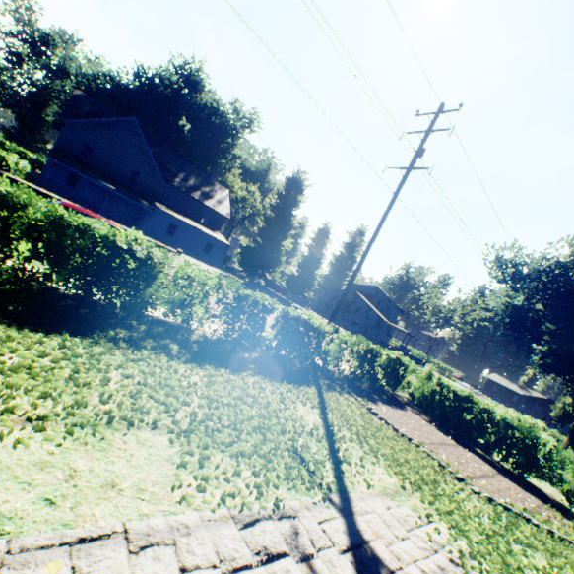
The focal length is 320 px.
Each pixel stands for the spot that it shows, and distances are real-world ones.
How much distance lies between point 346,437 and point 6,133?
88.4 metres

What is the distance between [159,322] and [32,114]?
84738 mm

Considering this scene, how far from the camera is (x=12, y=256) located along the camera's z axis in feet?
18.5

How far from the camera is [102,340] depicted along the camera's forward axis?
18.3 feet

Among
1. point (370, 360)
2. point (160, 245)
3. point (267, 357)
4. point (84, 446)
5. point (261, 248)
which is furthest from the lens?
point (261, 248)

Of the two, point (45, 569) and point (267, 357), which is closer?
point (45, 569)

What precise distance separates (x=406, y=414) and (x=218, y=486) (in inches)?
410

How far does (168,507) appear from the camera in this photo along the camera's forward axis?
9.88 feet

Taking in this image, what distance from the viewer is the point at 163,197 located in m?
40.7

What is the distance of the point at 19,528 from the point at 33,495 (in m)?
0.30

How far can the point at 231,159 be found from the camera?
54396mm

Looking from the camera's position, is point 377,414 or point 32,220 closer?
point 32,220

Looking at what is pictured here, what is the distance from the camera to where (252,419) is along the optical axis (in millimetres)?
5409

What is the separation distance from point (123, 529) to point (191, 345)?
5259mm

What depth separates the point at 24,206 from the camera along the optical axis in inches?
221

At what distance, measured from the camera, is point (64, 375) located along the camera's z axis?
4164 millimetres

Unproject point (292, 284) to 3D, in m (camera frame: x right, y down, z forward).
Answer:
(1.12, -0.47, 58.13)

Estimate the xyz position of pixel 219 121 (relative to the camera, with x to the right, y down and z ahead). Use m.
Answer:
(-12.05, -29.34, 57.26)

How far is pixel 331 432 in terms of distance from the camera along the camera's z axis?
6.64 metres

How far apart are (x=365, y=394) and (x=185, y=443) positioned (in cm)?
943

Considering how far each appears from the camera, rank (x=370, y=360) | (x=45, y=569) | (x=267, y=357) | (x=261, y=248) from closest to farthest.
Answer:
1. (x=45, y=569)
2. (x=267, y=357)
3. (x=370, y=360)
4. (x=261, y=248)

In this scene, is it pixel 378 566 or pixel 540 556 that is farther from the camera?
pixel 540 556

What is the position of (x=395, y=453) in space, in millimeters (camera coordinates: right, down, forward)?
(2556, 3931, 7260)
